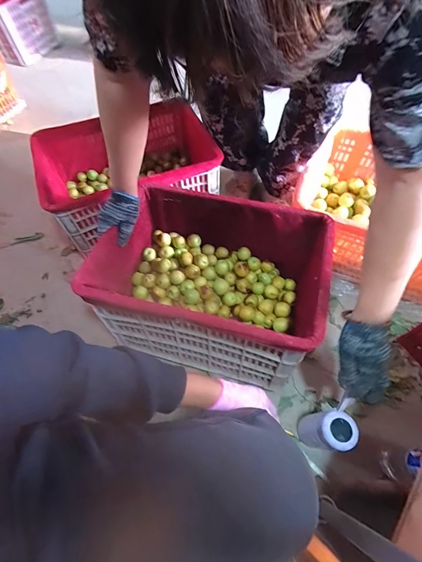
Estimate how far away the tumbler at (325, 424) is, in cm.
60.5
